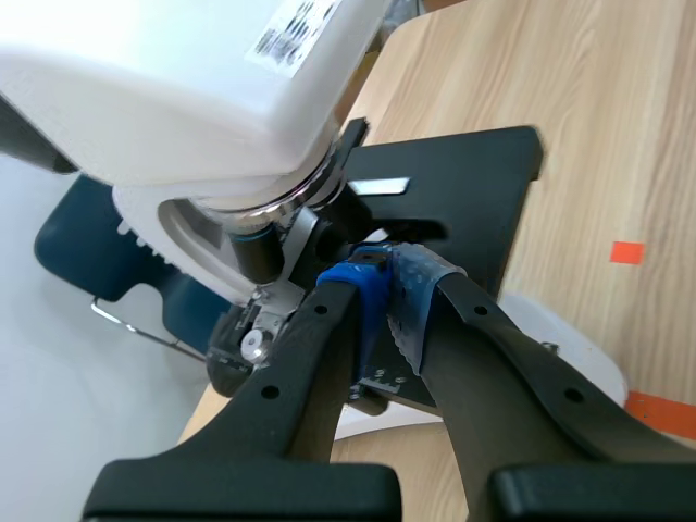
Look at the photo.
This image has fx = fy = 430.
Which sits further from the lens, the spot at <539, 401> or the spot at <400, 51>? The spot at <400, 51>.
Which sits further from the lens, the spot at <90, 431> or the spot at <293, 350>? The spot at <90, 431>.
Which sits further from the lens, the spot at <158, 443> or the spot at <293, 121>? The spot at <158, 443>.
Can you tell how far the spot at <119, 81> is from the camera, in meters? Approx. 0.096 m.
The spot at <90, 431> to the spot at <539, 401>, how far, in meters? Approx. 1.169 m.
